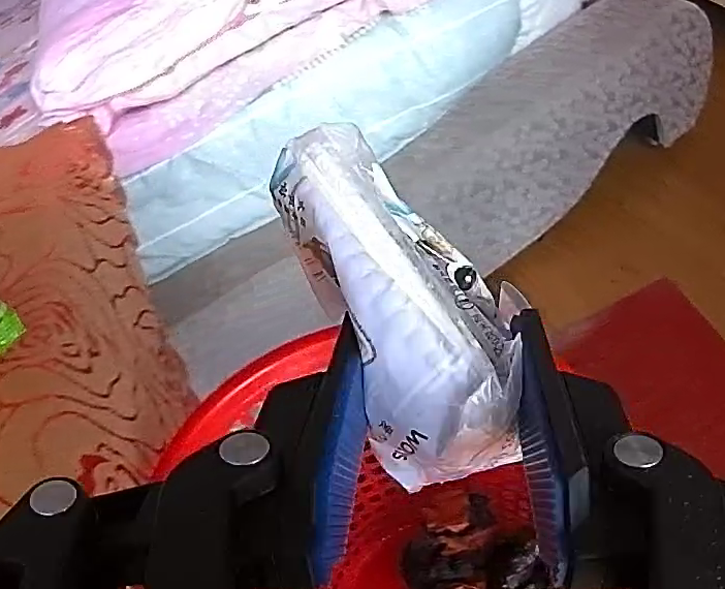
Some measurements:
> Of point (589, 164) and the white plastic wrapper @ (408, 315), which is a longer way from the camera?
Point (589, 164).
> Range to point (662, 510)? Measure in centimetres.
6.7 centimeters.
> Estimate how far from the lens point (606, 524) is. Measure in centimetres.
7.3 centimeters.
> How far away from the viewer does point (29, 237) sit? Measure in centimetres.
34.2 centimeters.
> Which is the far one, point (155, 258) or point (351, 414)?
Point (155, 258).
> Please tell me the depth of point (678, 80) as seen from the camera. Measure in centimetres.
96.5 centimeters.
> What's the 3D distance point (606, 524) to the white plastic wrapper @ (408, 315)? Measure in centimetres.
5.3 centimeters.
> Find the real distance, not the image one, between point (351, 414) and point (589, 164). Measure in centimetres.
96.8 centimeters.
